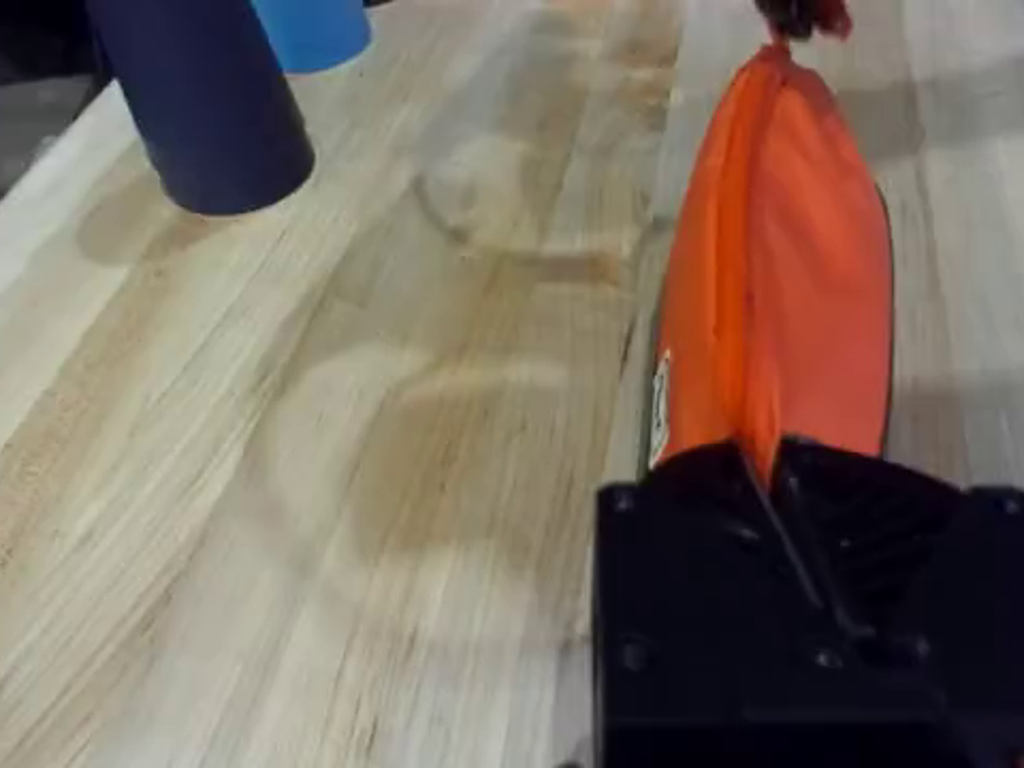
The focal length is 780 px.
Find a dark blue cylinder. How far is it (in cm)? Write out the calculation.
Position in the image: (188, 52)
Edge pixels: (136, 120), (275, 61)
Size in pixels = sqrt((275 - 136)**2 + (120 - 61)**2) = 151 px
Real size ~ 6.6 cm
Depth = focal length * real size / size in pixels = 780 * 6.6 / 151 = 34.1 cm
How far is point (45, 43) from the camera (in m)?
1.81
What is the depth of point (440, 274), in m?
0.35
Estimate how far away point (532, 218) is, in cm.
37.7
